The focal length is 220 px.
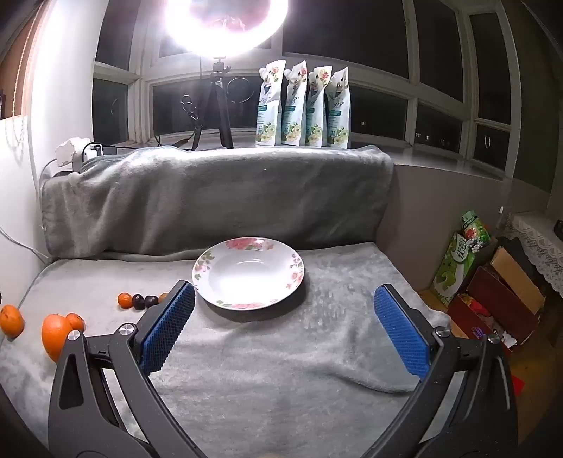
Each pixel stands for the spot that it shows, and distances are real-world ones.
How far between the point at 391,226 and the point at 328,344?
347mm

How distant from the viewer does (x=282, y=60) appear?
411mm

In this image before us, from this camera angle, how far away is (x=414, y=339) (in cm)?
6.8

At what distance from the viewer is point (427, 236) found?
20.58 inches

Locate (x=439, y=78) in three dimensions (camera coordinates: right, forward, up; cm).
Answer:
(111.7, 98.1, 102.6)

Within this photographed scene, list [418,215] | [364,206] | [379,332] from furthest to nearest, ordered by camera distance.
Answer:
1. [418,215]
2. [364,206]
3. [379,332]

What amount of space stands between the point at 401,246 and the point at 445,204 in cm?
18.1

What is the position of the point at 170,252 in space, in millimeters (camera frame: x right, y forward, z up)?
(-231, 398, -62)

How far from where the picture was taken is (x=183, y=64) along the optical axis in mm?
779

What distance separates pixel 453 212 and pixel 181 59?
1.312 meters

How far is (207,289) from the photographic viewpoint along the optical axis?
0.301 metres

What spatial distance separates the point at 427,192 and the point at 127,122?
1.290 m

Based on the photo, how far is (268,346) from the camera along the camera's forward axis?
240 mm

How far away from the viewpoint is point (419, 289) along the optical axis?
2.076 ft

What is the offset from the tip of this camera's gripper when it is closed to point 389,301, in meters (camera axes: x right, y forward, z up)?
(0.053, -0.034, -0.003)

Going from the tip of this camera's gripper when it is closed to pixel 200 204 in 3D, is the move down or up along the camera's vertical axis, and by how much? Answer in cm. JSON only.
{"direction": "up", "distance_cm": 6.8}

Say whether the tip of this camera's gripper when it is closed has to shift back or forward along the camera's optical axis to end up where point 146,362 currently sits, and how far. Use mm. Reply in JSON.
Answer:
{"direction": "back", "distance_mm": 74}

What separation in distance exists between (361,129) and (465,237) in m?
0.886

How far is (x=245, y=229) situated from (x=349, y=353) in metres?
0.281

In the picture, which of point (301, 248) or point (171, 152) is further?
point (301, 248)

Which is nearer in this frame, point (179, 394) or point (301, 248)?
point (179, 394)

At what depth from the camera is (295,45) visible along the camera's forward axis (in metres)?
0.855

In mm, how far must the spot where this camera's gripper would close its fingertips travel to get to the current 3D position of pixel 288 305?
197

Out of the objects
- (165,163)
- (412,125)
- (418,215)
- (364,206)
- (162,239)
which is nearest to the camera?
(165,163)

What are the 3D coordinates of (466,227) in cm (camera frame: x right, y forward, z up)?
(56.6, 49.1, -1.6)

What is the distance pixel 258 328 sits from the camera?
26.4 cm

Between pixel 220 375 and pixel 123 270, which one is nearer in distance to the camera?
pixel 220 375
